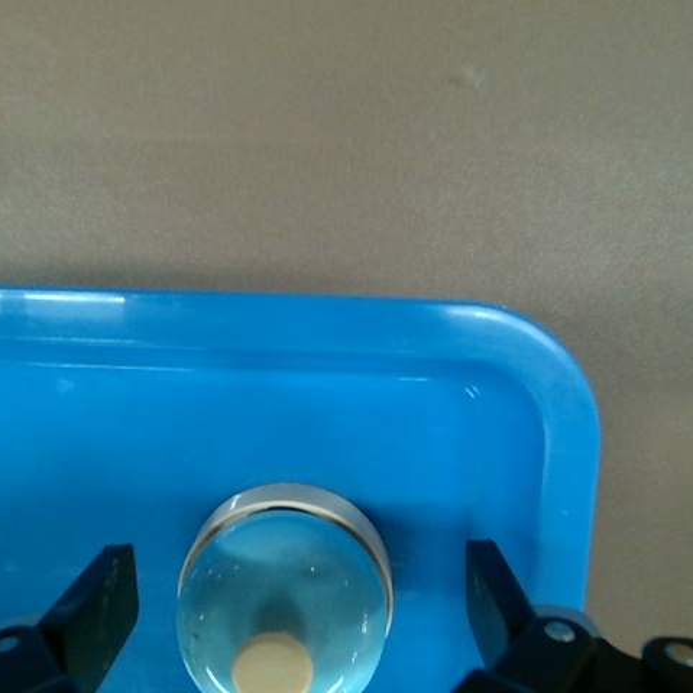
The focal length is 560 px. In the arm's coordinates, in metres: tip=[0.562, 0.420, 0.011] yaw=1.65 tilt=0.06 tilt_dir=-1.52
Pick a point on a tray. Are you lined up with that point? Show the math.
Tray: at (52, 424)
Spot straight below the gripper: (300, 551)
Error right in the image ≈ -0.075 m
Error up in the image ≈ 0.036 m
Image right, in the arm's axes = (cos(yaw), sin(yaw)) = (cos(1.65), sin(1.65)) = (-0.079, 0.997)
Image up, in the arm's axes = (-sin(yaw), cos(yaw)) = (-0.997, -0.079)
Move = error right * image right + error up * image up = -0.075 * (-0.079, 0.997) + 0.036 * (-0.997, -0.079) = (-0.030, -0.078) m
Target = tip + move = (0.562, 0.420) + (-0.030, -0.078) = (0.532, 0.342) m
Distance to move = sqrt((-0.030)^2 + (-0.078)^2) = 0.084 m
Lined up (within 0.02 m)? 0.084 >= 0.02, so no
